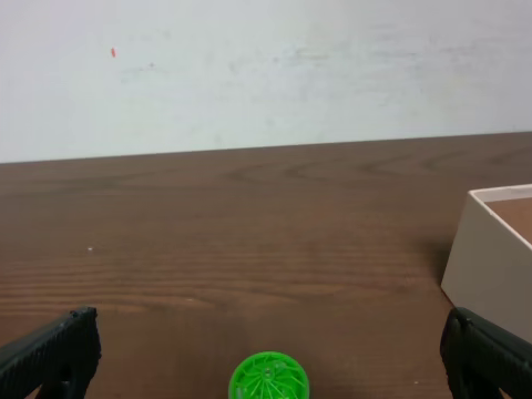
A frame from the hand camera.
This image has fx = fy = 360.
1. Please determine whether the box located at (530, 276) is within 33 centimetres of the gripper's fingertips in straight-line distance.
Yes.
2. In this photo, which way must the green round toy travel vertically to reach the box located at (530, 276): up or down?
up
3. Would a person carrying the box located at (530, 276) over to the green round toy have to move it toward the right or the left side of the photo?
left
